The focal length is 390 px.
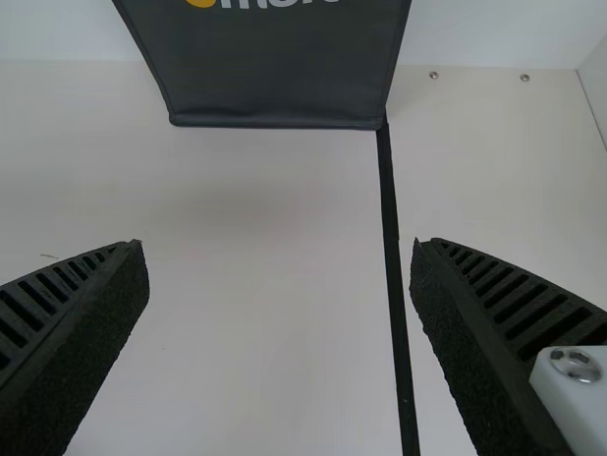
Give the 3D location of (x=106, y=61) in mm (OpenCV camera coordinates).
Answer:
(-304, -257, 592)

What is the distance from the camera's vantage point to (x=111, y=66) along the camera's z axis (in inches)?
23.17

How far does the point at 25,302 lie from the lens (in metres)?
0.081

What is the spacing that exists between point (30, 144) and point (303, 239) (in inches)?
15.79

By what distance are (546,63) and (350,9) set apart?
0.382m

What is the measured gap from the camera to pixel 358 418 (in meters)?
0.389

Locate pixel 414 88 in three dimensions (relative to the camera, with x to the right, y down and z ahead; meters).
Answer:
(0.166, -0.207, 0.571)

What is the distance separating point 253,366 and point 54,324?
357 mm

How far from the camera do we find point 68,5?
51.2cm

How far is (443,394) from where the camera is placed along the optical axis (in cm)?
39.8

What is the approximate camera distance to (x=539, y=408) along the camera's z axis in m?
0.060

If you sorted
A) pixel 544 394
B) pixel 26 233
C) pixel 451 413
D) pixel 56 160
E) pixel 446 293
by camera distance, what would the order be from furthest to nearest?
pixel 56 160, pixel 26 233, pixel 451 413, pixel 446 293, pixel 544 394

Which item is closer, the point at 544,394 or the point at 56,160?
the point at 544,394

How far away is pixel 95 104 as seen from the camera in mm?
558

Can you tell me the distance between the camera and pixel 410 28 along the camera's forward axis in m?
0.534

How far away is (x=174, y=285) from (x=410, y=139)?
0.363 metres

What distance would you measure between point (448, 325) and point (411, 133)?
0.488 meters

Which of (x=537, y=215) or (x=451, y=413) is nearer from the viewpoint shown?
(x=451, y=413)

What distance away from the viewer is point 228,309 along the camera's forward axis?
0.435m

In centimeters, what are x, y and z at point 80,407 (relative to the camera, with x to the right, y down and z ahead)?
(-4.6, 3.7, 7.9)

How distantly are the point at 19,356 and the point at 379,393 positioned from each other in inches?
15.14

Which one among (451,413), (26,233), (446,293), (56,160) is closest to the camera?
(446,293)
